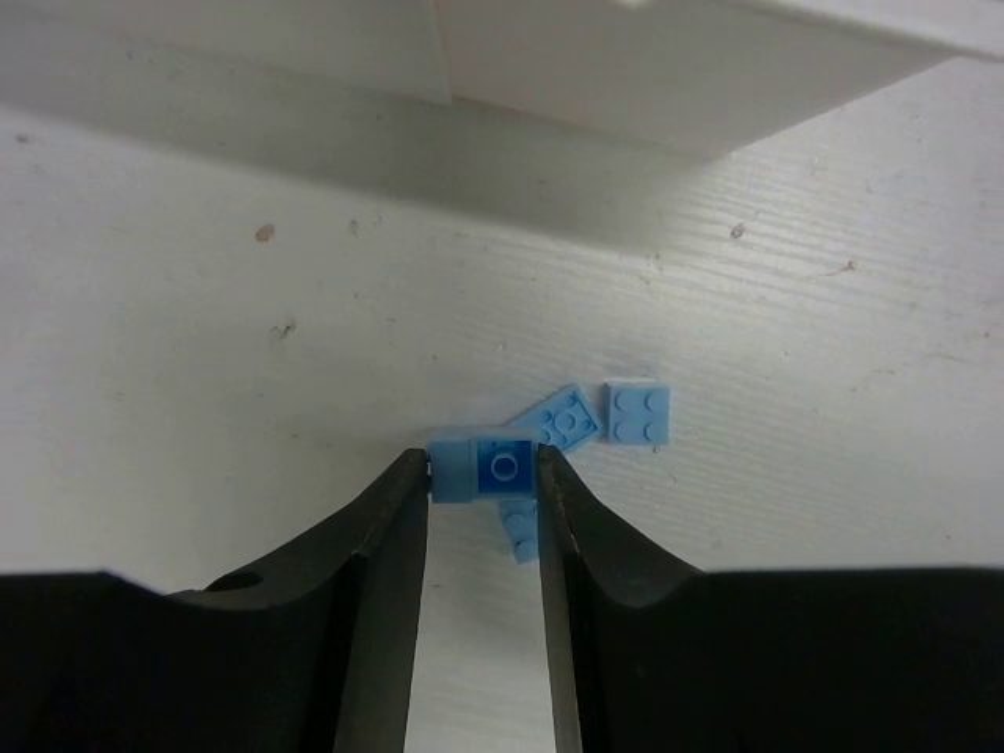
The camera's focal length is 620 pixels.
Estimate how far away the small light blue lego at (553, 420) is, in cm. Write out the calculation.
Real size ≈ 1.6 cm
Endpoints: (541, 401), (572, 451)
Size in the image = √((572 − 541)² + (451 − 401)²) = 59 px
Distance from the camera = focal length × real size / size in the image = 620 × 1.6 / 59 = 16.8 cm
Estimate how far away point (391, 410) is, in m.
0.17
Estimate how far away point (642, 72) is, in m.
0.11
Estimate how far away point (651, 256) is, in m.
0.17
